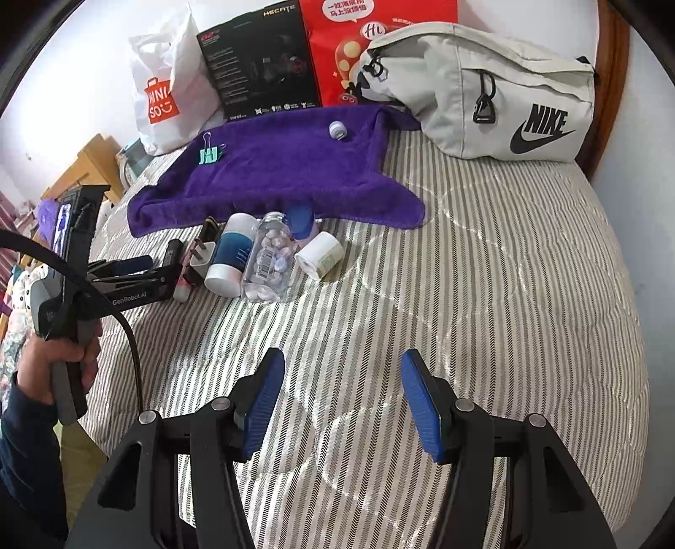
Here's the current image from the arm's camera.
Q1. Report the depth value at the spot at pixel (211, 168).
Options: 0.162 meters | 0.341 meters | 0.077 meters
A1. 0.341 meters

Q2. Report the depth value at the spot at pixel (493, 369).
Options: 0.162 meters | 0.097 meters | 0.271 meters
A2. 0.162 meters

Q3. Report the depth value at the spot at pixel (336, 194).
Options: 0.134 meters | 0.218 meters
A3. 0.218 meters

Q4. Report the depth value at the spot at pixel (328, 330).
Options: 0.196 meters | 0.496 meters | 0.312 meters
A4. 0.196 meters

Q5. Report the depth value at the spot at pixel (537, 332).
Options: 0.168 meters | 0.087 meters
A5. 0.168 meters

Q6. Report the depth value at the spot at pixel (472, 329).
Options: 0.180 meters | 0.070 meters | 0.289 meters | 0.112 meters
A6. 0.180 meters

